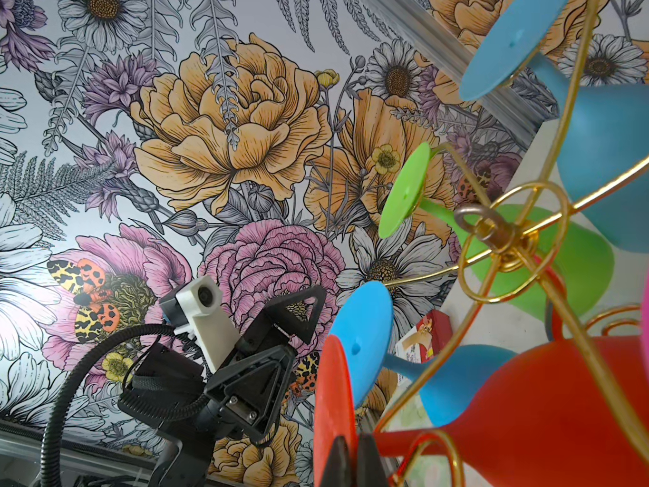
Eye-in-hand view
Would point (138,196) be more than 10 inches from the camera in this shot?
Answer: yes
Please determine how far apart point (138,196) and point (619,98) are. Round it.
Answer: 27 inches
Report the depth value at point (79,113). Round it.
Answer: 24 inches
